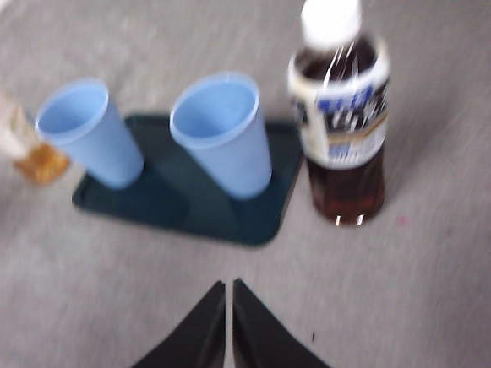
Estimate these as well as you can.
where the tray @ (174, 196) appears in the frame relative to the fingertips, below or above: above
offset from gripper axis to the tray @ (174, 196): left by 6.0 cm; down by 7.8 cm
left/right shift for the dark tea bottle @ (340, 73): right by 6.6 cm
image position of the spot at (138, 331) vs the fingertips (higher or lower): lower
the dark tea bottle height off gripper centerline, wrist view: up by 6.1 cm
